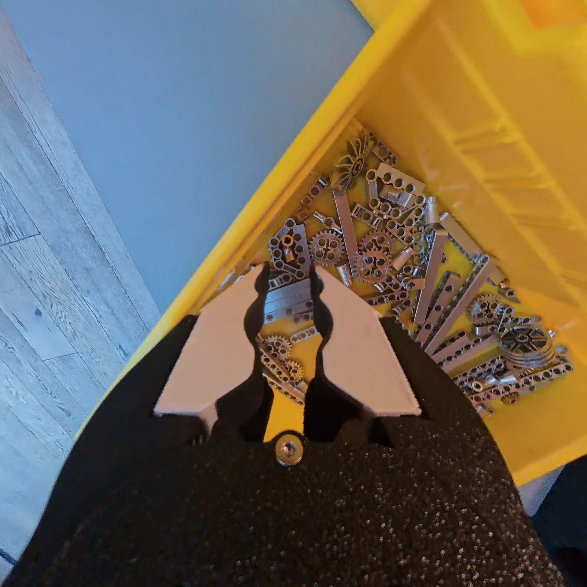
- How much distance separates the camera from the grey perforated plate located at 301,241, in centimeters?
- ~16.6 centimeters.
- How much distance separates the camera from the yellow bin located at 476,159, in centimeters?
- ~10.7 centimeters.
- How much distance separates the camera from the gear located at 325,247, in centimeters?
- ~17.2 centimeters.
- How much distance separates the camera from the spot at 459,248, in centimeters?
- ~17.1 centimeters.
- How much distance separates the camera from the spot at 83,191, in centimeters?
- ~77.3 centimeters.
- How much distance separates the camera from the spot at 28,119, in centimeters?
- ~69.9 centimeters.
